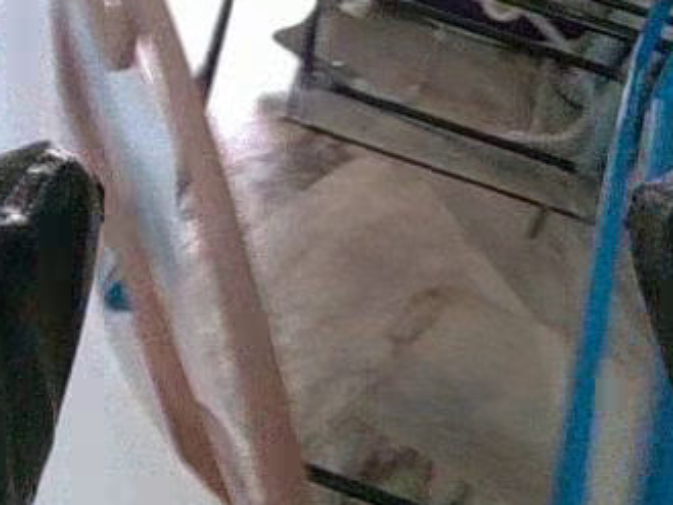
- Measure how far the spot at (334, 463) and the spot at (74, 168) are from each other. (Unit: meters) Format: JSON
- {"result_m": 0.903}
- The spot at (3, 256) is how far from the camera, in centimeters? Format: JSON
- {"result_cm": 7.2}
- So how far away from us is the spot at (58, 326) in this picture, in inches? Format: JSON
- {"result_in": 3.5}
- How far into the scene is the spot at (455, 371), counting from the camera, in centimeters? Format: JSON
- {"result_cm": 109.4}
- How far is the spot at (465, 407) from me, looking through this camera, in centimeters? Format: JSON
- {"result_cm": 105.4}
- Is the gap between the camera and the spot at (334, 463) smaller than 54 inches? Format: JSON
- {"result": true}
